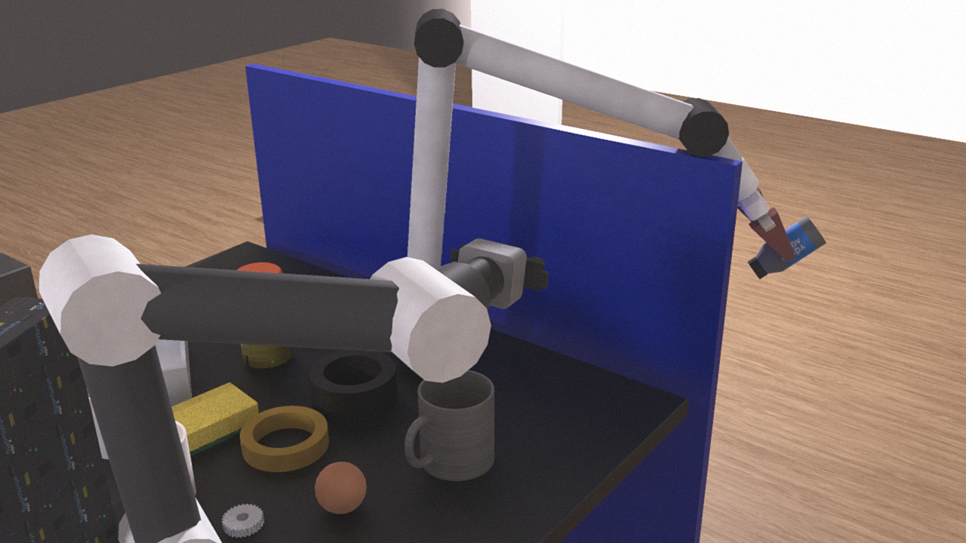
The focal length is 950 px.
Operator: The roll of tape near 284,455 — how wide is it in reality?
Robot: 4.1 inches
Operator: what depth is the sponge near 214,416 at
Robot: 46.2 inches
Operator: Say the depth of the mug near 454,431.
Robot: 42.4 inches
